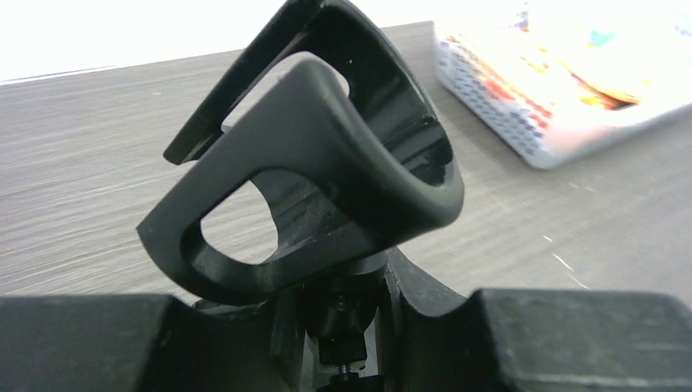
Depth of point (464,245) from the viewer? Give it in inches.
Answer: 12.3 in
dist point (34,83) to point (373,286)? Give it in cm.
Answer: 51.4 cm
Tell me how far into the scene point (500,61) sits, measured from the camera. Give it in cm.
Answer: 33.7 cm
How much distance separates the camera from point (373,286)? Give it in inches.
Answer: 3.7 in
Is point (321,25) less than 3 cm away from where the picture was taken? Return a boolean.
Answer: false
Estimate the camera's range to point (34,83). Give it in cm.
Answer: 41.0 cm
